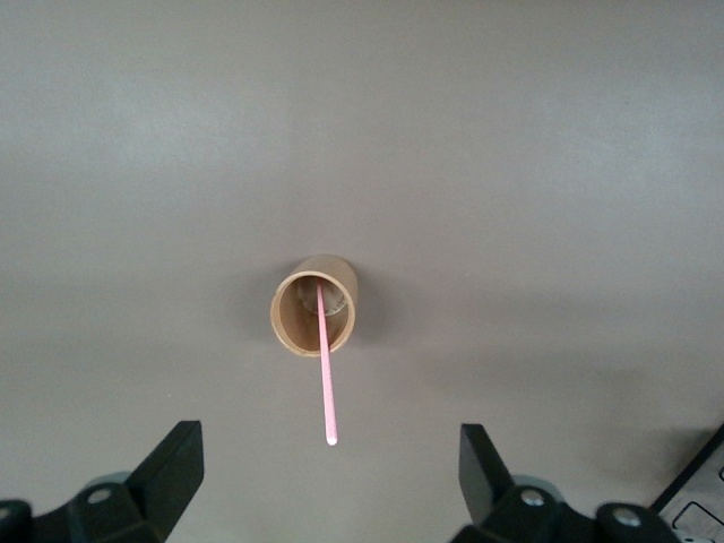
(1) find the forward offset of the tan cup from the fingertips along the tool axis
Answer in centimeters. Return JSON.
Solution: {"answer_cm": 29.7}
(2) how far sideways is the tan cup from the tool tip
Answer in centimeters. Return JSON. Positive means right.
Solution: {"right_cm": -5.9}
